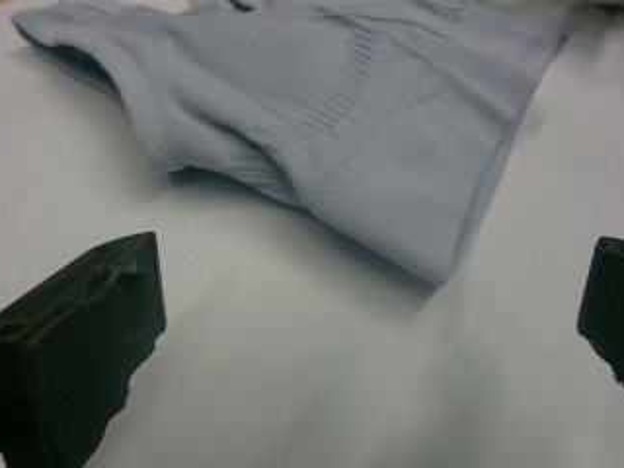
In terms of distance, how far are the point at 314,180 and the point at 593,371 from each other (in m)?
0.123

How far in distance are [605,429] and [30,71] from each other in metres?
0.367

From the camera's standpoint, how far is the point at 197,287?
0.170 meters

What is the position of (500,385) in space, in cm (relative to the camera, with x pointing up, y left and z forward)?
(-5.1, -6.4, 14.0)

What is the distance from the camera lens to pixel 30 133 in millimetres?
241

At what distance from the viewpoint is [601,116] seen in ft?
0.819

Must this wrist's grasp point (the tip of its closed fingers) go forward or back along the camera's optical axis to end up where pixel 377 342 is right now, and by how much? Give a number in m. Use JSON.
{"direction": "forward", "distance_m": 0.040}

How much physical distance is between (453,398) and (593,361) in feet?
0.180

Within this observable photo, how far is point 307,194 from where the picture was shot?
16.7 cm

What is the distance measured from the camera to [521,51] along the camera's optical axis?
0.959 ft

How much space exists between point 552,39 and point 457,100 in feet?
0.513

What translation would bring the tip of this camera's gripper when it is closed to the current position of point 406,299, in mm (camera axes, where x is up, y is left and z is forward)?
(-18, -22, 52)

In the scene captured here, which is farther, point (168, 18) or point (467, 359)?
point (168, 18)

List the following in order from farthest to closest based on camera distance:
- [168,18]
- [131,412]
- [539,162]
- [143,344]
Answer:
[168,18] → [539,162] → [131,412] → [143,344]

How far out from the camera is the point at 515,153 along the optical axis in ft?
0.742

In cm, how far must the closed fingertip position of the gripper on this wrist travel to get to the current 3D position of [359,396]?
5.3

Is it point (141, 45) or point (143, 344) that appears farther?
point (141, 45)

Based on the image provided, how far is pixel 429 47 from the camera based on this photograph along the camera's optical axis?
0.233m

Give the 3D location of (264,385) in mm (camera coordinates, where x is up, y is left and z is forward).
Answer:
(-51, 16, 143)

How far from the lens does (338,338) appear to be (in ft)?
0.505

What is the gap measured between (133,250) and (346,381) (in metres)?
0.090

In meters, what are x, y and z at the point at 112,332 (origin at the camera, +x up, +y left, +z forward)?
(-0.017, 0.034, 0.074)

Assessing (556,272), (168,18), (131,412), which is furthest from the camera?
(168,18)

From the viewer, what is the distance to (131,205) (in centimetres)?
20.2

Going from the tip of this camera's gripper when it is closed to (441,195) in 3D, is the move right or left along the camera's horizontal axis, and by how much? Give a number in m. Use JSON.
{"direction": "right", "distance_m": 0.043}

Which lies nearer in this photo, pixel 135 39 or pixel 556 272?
pixel 556 272

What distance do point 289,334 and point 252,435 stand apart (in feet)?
0.120
